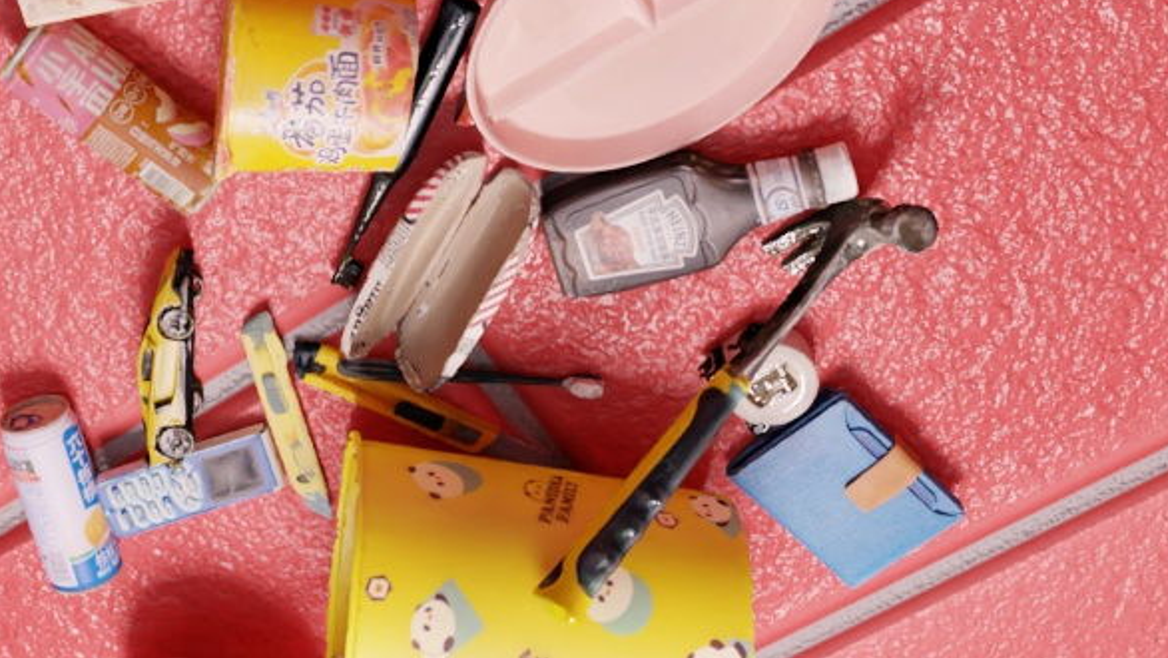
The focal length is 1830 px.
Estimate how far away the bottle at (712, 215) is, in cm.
115.1
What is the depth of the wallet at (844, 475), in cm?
124.4
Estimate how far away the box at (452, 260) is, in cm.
116.2
